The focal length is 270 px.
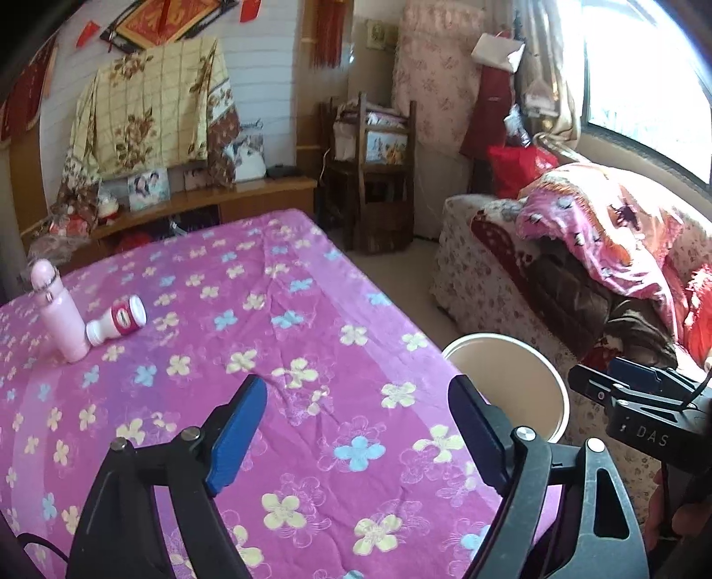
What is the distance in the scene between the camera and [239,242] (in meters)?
0.594

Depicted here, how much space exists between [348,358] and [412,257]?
1.335m

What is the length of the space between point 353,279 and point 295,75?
1.598m

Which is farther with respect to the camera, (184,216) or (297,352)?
(184,216)

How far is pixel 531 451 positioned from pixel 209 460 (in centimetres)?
9.4

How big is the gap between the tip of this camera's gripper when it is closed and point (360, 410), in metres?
0.155

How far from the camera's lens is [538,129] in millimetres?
1080

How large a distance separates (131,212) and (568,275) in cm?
188.9

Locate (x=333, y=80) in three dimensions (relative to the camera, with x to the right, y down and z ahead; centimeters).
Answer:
(-14.6, -146.2, 132.5)

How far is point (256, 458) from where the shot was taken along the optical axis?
0.214 meters

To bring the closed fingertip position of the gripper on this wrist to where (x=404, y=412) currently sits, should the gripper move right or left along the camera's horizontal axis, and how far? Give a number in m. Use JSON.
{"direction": "right", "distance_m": 0.051}

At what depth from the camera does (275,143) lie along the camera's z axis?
143.0 centimetres

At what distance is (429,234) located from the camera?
1.710m

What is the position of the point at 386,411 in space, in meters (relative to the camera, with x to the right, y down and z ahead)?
(0.032, 0.108, 0.267)

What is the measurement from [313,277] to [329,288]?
0.045 m

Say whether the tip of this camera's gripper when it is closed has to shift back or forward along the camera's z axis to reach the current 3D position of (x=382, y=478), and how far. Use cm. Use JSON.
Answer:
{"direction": "forward", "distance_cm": 7.7}

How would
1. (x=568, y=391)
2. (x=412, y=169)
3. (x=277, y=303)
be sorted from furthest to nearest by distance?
(x=412, y=169)
(x=568, y=391)
(x=277, y=303)

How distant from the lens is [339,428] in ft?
0.816

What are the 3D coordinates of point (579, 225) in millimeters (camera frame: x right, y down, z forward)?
(571, -206, 502)

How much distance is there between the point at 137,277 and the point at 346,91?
5.618ft

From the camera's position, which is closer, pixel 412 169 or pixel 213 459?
pixel 213 459

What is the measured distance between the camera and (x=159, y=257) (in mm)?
532

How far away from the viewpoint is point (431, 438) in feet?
0.791

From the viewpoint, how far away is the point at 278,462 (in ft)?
0.698

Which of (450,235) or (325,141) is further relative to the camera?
(325,141)

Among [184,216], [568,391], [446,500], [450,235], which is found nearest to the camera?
[446,500]

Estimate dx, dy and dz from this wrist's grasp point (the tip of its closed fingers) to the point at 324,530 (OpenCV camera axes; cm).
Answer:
(-2.5, 14.6, 3.5)
